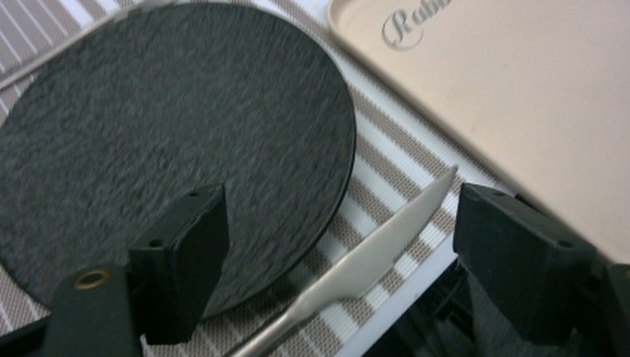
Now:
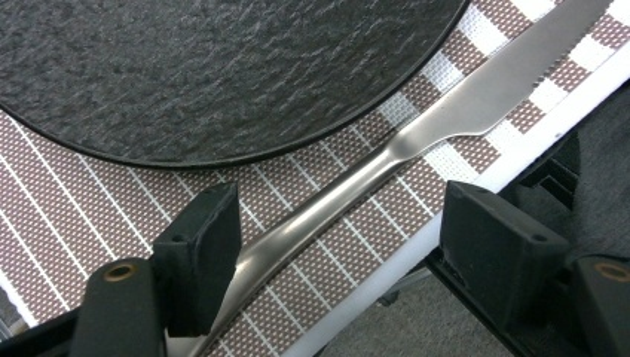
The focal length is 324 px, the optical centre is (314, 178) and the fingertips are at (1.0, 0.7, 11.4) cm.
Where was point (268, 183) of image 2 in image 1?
[208, 341]
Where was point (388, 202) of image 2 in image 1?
[292, 351]
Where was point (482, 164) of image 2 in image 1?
[361, 319]
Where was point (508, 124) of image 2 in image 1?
[380, 287]
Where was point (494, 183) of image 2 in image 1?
[370, 337]
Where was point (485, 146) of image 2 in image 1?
[363, 305]
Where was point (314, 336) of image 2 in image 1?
out of view
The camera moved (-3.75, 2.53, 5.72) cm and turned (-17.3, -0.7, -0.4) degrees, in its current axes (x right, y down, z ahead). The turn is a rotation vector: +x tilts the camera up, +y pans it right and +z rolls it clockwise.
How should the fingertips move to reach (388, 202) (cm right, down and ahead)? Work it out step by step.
In image 1: (292, 351)
Lens distortion: small
Corrected for the turn = (292, 351) rotated by (17.3, 0.7, 0.4) degrees = (297, 240)
Parallax in x = 297 − 388 = -91 px
Pixels from centre = 297 − 314 = -17 px
Depth = (focal length × move right − pixels from centre × move ahead) / parallax = (324 × (-3.75) − (-17) × 5.72) / (-91) = (-1215 − (-97.24)) / (-91) = -1117.76 / (-91) = 12.3 cm
Right of the camera = (x − centre x) × depth / focal length = (388 − 314) × 12.3 / 324 = 2.8 cm
Down from the camera = (y − centre y) × depth / focal length = (202 − 178) × 12.3 / 324 = 0.9 cm
Offset = (right, down, depth) − fingertips = (2.8, 0.9, 12.3) − (1.0, 0.7, 11.4) = (1.8, 0.2, 0.9) cm
Between the fingers? maybe
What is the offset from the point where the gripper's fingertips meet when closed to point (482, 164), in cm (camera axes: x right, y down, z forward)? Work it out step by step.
In image 1: (361, 319)
Lens distortion: small
Corrected for the turn = (361, 319) rotated by (17.3, 0.7, 0.4) degrees = (361, 214)
Parallax in x = 361 − 482 = -121 px
Pixels from centre = 361 − 314 = 47 px
Depth = (focal length × move right − pixels from centre × move ahead) / parallax = (324 × (-3.75) − 47 × 5.72) / (-121) = (-1215 − 268.84) / (-121) = -1483.84 / (-121) = 12.3 cm
Right of the camera = (x − centre x) × depth / focal length = (482 − 314) × 12.3 / 324 = 6.4 cm
Down from the camera = (y − centre y) × depth / focal length = (164 − 178) × 12.3 / 324 = -0.5 cm
Offset = (right, down, depth) − fingertips = (6.4, -0.5, 12.3) − (1.0, 0.7, 11.4) = (5.4, -1.2, 0.9) cm
Between the fingers? no
